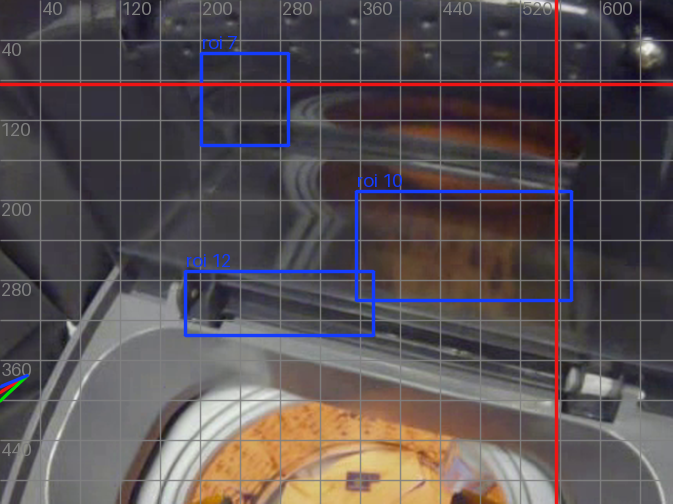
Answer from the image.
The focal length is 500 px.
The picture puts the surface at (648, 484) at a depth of 16.2 cm.
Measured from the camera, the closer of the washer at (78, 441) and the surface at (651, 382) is the surface at (651, 382).
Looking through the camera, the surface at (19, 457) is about 21.0 cm away.
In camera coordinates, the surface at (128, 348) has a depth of 25.6 cm.
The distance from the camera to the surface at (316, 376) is 23.8 cm.
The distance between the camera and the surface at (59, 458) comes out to 21.4 cm.
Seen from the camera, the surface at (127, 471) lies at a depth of 25.1 cm.
